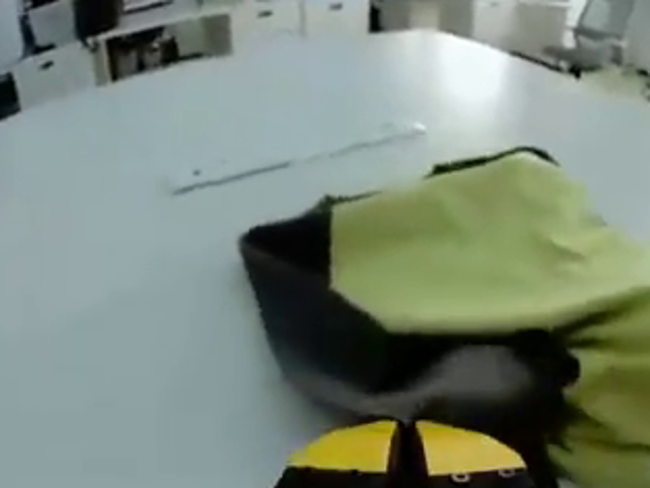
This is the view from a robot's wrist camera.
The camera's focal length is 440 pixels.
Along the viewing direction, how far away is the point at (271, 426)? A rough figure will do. Its depth is about 22 centimetres.
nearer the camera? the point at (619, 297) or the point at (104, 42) The point at (619, 297) is the nearer one.
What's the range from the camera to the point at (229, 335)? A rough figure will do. Approximately 27 centimetres.
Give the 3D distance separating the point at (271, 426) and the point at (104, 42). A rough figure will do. Around 231 centimetres.
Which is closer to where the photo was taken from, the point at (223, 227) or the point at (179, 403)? That would be the point at (179, 403).
